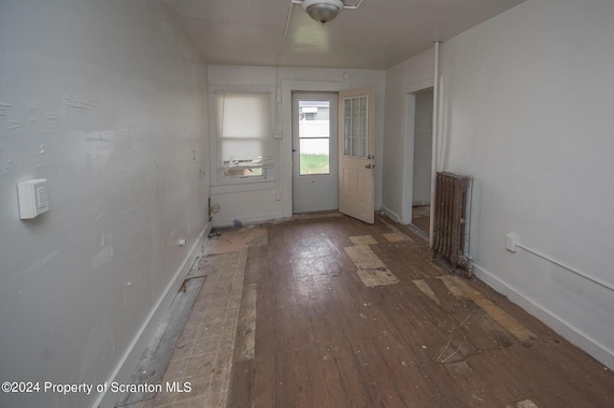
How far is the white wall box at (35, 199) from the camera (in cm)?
106.2
